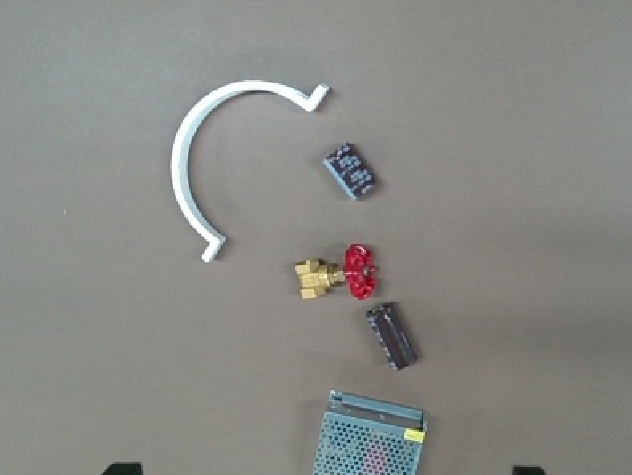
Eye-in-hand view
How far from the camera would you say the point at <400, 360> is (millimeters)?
Somewhere near 590 millimeters.
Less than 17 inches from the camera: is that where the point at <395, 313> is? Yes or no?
no
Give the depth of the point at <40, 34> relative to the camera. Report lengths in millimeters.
619 millimeters from the camera.
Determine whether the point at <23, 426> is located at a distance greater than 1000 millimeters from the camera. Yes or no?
no
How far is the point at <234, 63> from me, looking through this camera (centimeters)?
About 59.7 centimeters from the camera.
